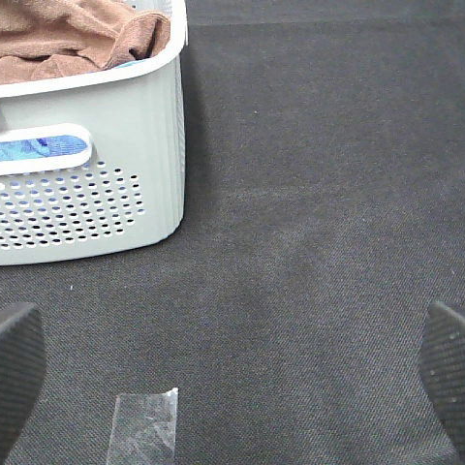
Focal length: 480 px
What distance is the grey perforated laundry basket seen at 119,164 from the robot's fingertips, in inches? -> 10
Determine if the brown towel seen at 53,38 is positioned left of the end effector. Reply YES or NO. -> YES
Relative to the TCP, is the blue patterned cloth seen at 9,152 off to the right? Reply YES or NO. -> NO
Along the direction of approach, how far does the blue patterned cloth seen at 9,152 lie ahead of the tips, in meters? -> 0.23
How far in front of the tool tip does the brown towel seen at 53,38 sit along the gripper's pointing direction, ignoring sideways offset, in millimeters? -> 389
